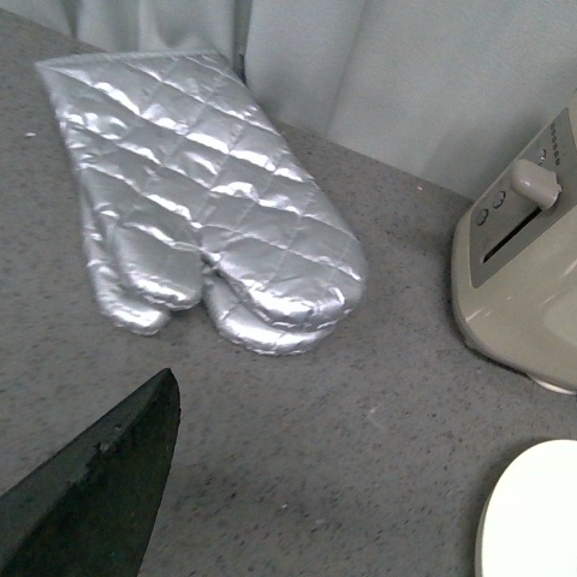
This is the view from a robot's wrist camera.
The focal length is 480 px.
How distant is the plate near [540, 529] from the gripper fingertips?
approx 277mm
